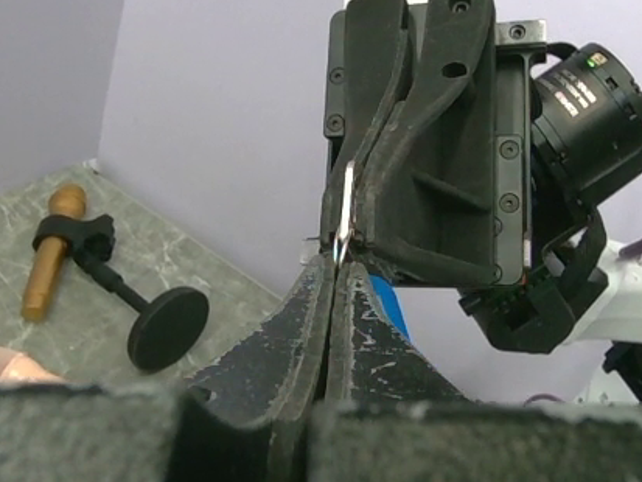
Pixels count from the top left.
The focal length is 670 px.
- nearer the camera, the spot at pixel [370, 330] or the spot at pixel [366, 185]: The spot at pixel [370, 330].
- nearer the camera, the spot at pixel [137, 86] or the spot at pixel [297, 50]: The spot at pixel [297, 50].
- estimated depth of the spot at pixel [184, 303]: 31.4 in.
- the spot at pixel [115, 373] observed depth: 31.7 in.
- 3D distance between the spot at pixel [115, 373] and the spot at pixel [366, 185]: 28.1 in.
